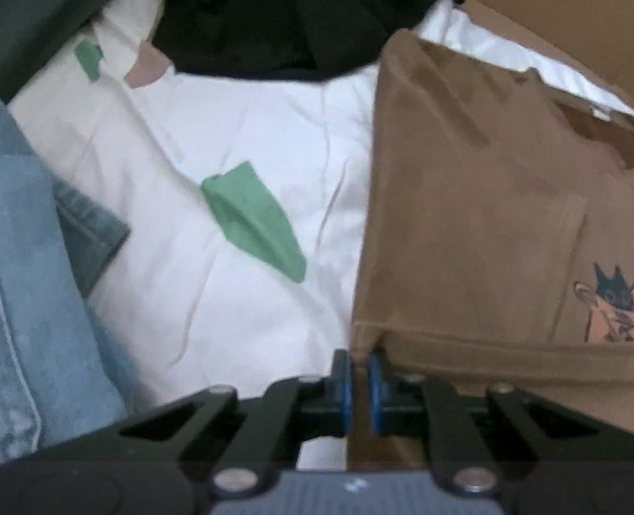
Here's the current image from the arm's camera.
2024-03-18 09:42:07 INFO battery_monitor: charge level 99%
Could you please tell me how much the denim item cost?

Sorry, I can't tell its price from a photo.

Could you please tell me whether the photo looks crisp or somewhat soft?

The photo looks somewhat soft and slightly blurry.

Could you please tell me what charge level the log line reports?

The log line reports a charge level of 99%.

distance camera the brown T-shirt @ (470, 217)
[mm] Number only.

236

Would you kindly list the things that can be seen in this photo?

There is a folded brown garment with an animal print, a blue denim item, dark fabric, white fabric with green and brownish shapes, a bit of brown material in a top corner, and a black gripper.

